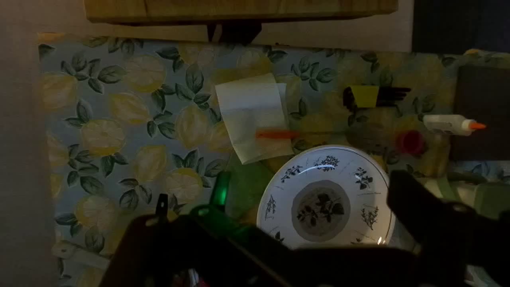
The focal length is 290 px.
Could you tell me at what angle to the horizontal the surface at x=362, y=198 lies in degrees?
25°
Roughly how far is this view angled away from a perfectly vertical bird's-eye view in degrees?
14°
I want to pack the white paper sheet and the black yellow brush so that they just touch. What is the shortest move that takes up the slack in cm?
13.8 centimeters
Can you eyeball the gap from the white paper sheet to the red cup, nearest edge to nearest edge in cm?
27.0 centimeters
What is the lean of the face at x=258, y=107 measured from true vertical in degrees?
87°
